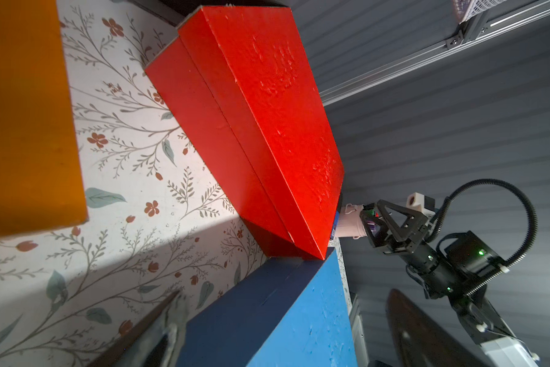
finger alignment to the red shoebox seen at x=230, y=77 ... left by 0.06 meters / up by 0.08 meters
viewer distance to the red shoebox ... 0.21 meters
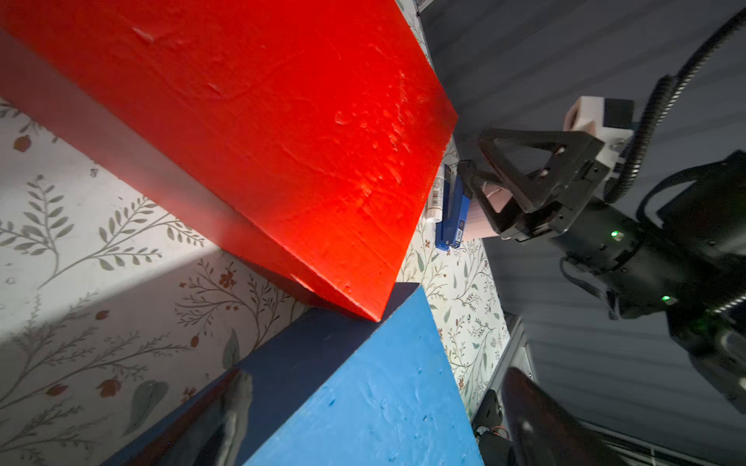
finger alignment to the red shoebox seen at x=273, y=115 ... left by 0.06 meters / up by 0.08 meters
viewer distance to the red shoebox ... 0.16 meters
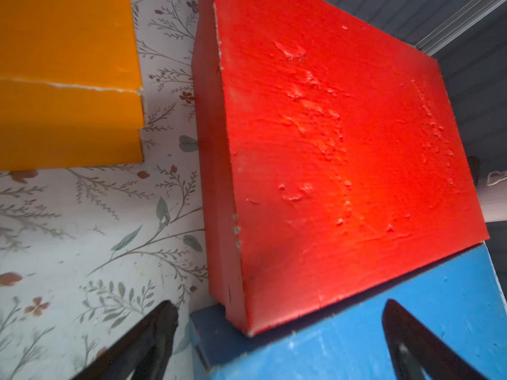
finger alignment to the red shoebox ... right by 0.05 meters / up by 0.01 meters
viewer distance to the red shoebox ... 0.16 meters
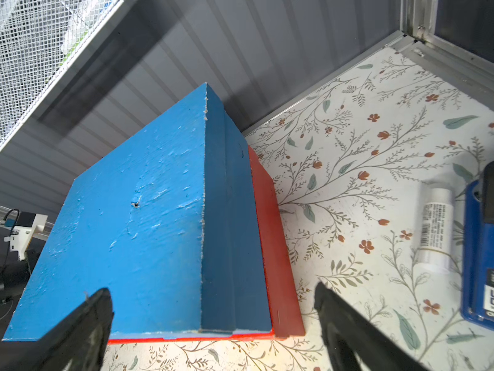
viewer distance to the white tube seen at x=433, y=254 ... 0.23 meters
